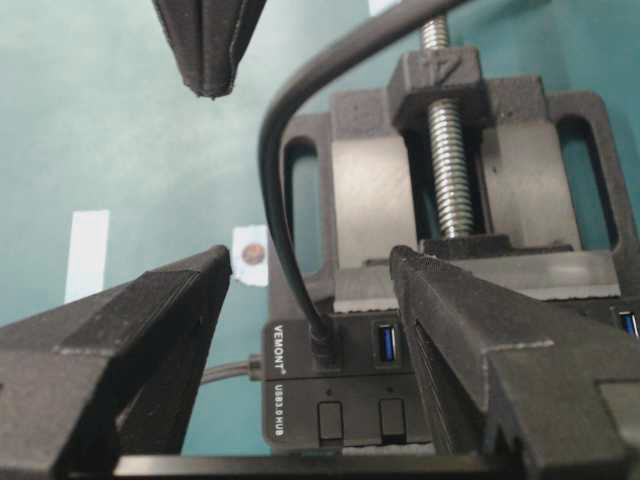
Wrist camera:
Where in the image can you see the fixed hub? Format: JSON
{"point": [341, 385]}
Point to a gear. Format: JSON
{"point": null}
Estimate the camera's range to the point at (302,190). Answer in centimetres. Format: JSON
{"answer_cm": 31.4}
